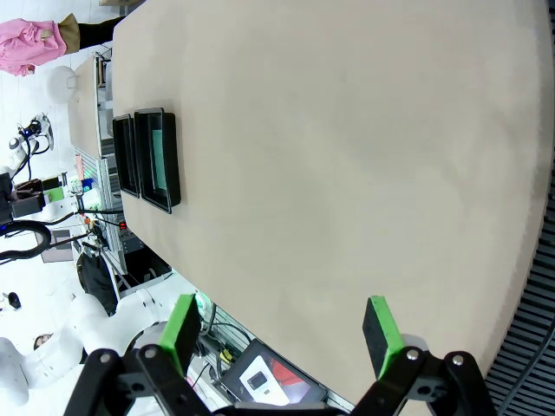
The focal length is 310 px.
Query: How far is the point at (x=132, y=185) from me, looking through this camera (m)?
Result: roughly 0.718 metres
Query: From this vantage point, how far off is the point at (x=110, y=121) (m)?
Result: roughly 1.747 metres
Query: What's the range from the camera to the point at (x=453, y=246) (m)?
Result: roughly 0.232 metres
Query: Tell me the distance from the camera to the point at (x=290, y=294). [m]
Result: roughly 0.401 metres
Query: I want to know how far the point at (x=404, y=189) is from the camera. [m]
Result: roughly 0.253 metres
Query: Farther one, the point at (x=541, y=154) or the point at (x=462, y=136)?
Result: the point at (x=462, y=136)
